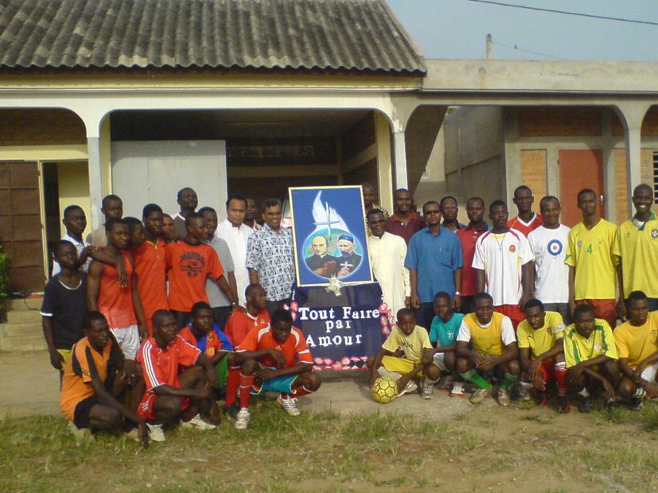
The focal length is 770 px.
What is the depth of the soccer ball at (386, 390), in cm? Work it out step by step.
Endpoints: (384, 376), (384, 404)
True size ≈ 24.6 cm
Apparent size = 404 − 376 = 28 px
Depth = focal length × true size / apparent size = 770 × 24.6 / 28 = 676.5 cm
